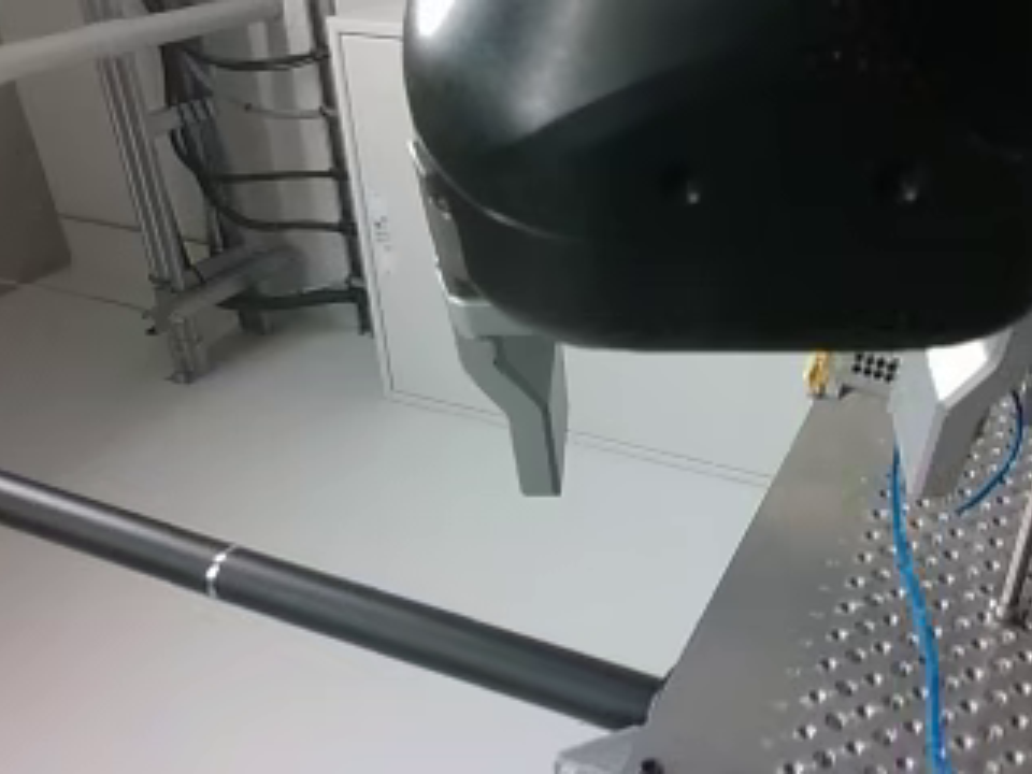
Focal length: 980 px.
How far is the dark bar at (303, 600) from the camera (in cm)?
49.9
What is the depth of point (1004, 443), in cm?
59.6
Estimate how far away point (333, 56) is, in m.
1.61
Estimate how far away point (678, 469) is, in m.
1.75
